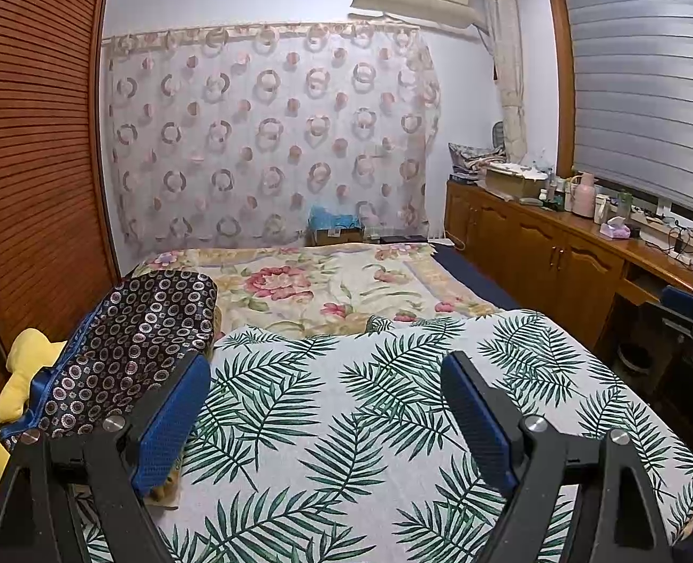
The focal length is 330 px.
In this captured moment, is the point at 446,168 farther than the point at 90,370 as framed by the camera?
Yes

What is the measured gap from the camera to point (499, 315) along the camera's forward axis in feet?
1.715

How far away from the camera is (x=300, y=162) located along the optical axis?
2.008m

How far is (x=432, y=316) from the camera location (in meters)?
1.013

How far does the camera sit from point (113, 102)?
4.930ft

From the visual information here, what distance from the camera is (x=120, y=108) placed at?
5.039 feet

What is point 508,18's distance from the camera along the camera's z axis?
1491 mm

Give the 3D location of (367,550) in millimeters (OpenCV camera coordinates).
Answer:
(21, 214, 198)

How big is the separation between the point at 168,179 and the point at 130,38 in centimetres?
106.1

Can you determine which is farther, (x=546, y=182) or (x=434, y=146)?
(x=434, y=146)

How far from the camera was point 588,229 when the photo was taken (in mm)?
1242

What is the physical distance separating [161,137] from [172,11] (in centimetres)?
89.6

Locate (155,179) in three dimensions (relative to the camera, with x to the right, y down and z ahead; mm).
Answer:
(-1212, -650, 1796)

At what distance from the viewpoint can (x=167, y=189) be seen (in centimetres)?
184.2

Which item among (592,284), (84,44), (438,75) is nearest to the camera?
(84,44)

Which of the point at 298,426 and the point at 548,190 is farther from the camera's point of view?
the point at 548,190

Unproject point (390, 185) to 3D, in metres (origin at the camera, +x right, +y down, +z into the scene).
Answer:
(0.303, -0.651, 2.192)

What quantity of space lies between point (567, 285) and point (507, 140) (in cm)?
113.9

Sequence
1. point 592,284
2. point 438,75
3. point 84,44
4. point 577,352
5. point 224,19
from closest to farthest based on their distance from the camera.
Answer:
point 577,352
point 84,44
point 592,284
point 224,19
point 438,75

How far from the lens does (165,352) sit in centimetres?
30.9

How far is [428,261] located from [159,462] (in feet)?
4.753

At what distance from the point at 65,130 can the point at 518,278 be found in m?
2.154

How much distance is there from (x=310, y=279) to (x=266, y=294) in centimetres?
19.1
